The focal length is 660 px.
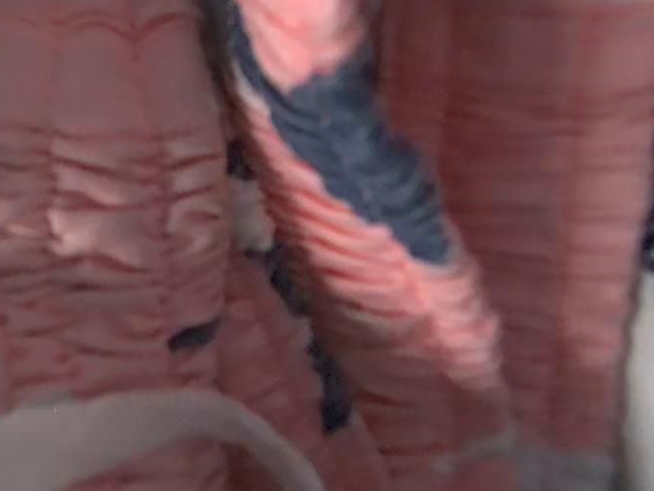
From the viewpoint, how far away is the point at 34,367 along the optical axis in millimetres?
60

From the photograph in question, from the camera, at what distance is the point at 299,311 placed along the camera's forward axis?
71 mm

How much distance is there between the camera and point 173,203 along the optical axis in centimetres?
6.4

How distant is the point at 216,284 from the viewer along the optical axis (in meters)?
0.067

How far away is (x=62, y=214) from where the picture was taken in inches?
2.39

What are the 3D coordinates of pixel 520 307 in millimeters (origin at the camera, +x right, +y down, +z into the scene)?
(18, 6, 75)

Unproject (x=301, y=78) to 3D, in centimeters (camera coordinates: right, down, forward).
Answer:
(-0.3, -1.3, 5.7)

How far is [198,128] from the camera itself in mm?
64

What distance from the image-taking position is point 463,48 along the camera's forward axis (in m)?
0.065

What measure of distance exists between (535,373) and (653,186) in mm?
21

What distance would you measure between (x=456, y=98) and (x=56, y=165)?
0.127ft

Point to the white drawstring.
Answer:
(102, 439)

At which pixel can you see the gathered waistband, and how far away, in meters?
(122, 162), 0.062 meters

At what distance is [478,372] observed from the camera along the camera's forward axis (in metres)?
0.072

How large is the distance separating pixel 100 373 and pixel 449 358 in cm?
3.4
